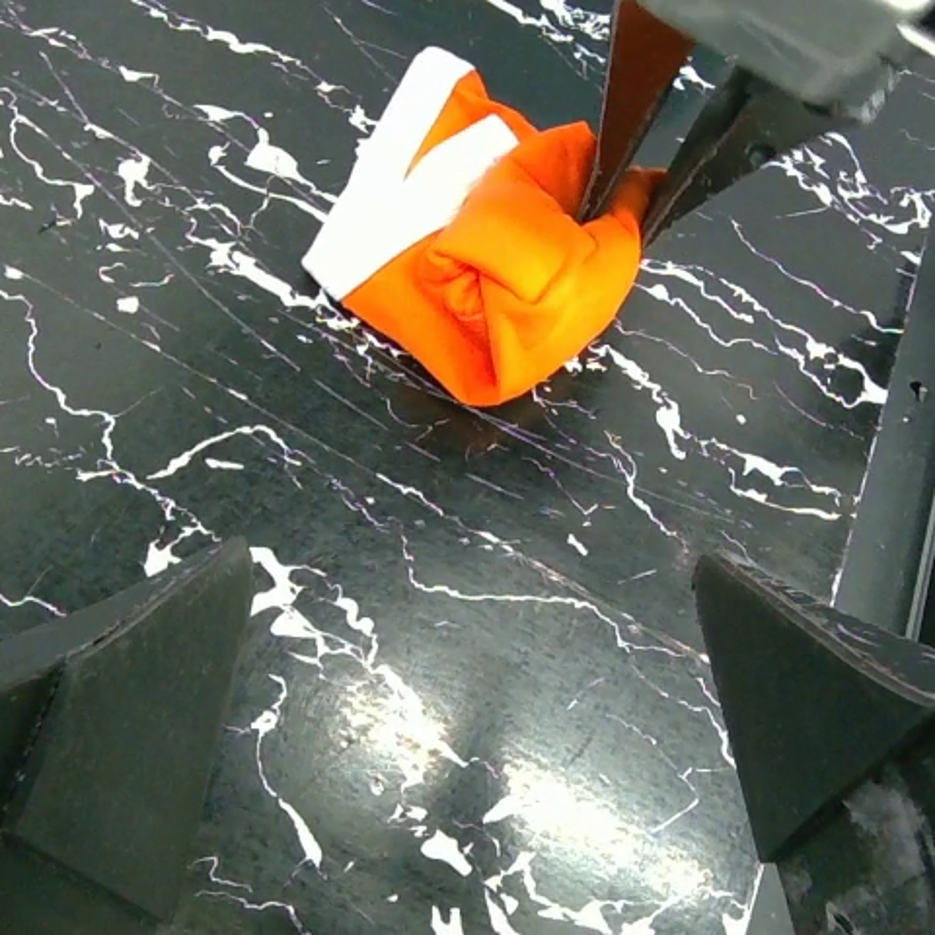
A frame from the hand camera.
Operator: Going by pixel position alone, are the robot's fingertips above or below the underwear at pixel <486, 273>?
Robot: below
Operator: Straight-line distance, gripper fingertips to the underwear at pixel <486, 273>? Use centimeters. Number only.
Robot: 11.2
